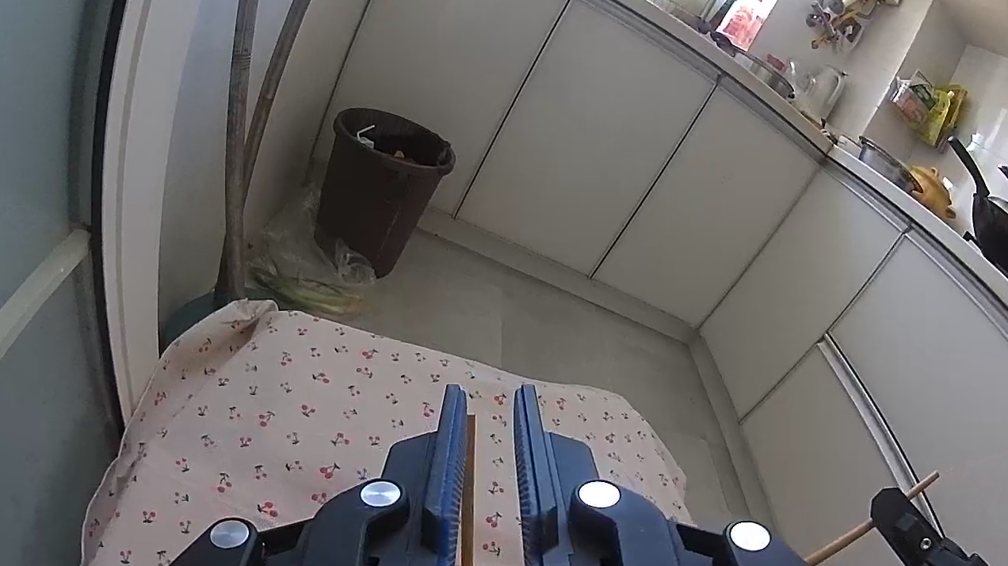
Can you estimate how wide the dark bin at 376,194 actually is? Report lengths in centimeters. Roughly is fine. 21 centimeters.
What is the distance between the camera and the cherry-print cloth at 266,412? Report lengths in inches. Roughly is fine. 16 inches.
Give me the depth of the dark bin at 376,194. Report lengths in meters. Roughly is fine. 0.89 meters.
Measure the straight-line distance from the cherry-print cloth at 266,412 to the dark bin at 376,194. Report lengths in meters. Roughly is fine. 0.57 meters.
